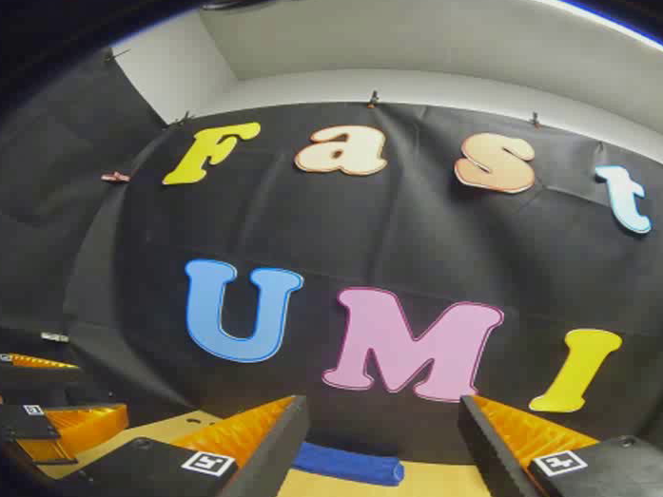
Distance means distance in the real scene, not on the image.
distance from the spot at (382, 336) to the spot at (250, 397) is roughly 402 millimetres
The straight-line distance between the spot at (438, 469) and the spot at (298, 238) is 843 millimetres.
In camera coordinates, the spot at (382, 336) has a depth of 571 millimetres.
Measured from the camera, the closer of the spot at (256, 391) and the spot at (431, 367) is the spot at (431, 367).
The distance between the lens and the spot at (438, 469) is 551 millimetres.
